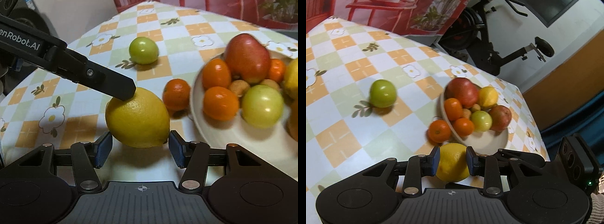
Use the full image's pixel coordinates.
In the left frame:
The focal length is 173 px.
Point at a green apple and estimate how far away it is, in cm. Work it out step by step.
Location: (144, 50)
Opposite edges: (128, 50), (159, 50)
Size in pixels = 159 - 128 = 31 px
Real size ≈ 4.9 cm
Depth = focal length × real size / size in pixels = 173 × 4.9 / 31 = 27.3 cm
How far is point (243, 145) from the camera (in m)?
0.151
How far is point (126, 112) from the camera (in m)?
0.123
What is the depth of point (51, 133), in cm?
23.5
